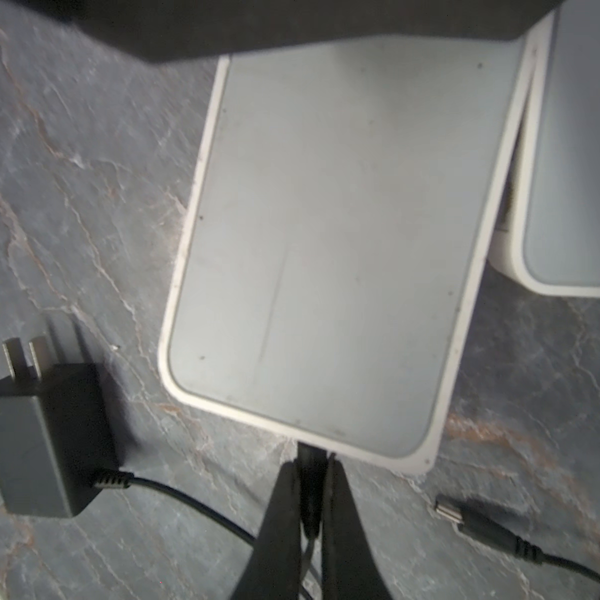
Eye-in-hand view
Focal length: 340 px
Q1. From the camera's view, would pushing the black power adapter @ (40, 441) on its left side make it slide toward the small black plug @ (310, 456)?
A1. yes

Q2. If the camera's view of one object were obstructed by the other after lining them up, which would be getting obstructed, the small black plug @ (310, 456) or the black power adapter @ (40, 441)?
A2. the black power adapter

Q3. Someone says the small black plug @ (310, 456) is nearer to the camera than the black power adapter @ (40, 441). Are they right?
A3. yes

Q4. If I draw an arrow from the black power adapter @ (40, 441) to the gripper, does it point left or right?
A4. right

